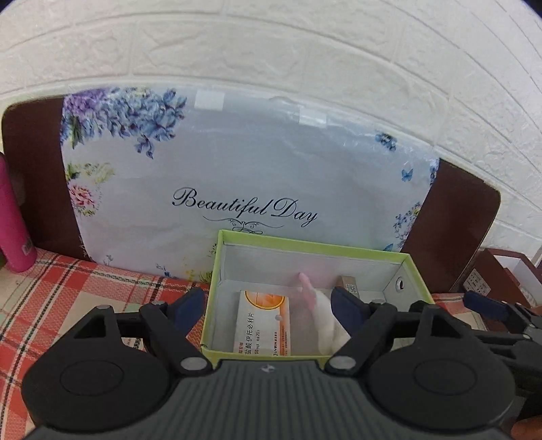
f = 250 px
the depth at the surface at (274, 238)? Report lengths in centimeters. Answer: Its depth is about 31.1 cm.
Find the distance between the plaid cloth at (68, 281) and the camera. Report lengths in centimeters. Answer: I'd say 28.1 cm.
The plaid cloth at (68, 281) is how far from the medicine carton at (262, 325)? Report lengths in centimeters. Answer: Approximately 29.2 cm.
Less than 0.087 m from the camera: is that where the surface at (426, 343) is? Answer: Yep.
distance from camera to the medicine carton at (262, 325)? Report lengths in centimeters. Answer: Estimated at 28.4 cm.
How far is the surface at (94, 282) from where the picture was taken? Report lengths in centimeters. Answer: Somewhere near 29.5 cm.
